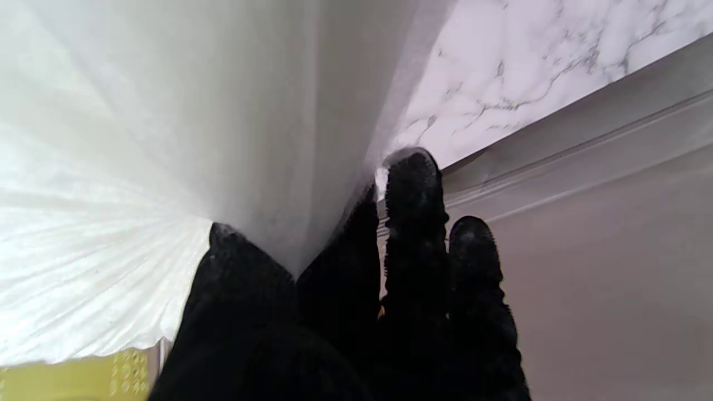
<question>The spot at pixel 600,242 is how far from the camera (millimeters)? Return JSON.</question>
<answer>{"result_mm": 325}</answer>
<question>What is the distance between the spot at pixel 558,113 and the spot at pixel 468,103, measured point to point (millimeters)? Return JSON.</question>
<answer>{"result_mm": 154}</answer>
<question>How far back from the lens is the spot at pixel 573,304 (millimeters)? Return JSON.</question>
<answer>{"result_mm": 314}</answer>
<question>Tell me how far it is between the spot at pixel 558,236 and the spot at pixel 573,304. Measure in millimeters. Return JSON.</question>
<answer>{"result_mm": 75}</answer>
<question>Using depth, how far is the spot at pixel 548,112 from the spot at pixel 589,309 (millimeters)? Return JSON.</question>
<answer>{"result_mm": 211}</answer>
<question>Find out if the spot at pixel 589,309 is farther than 100 mm from the camera
Return JSON.</question>
<answer>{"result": true}</answer>
